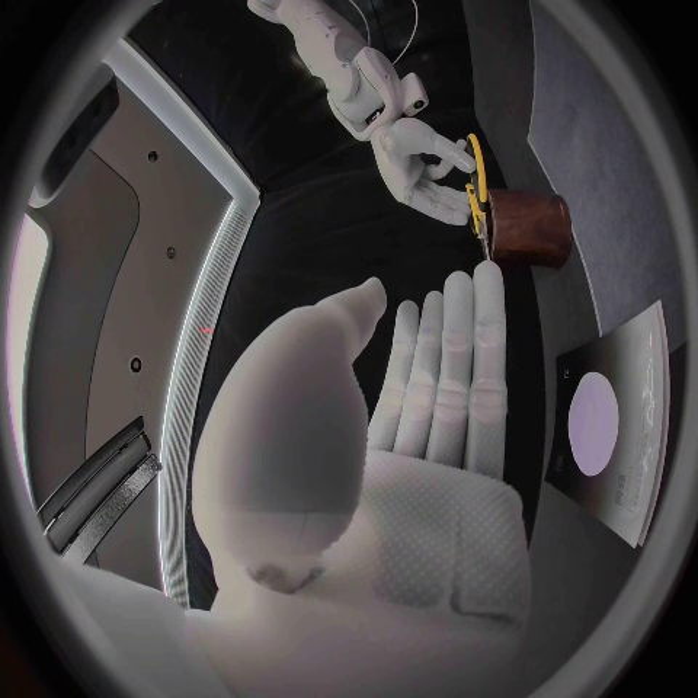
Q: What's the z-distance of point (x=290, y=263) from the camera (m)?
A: 1.022 meters
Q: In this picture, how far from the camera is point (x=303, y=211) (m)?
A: 1.103 meters
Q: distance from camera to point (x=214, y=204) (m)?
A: 1.076 meters
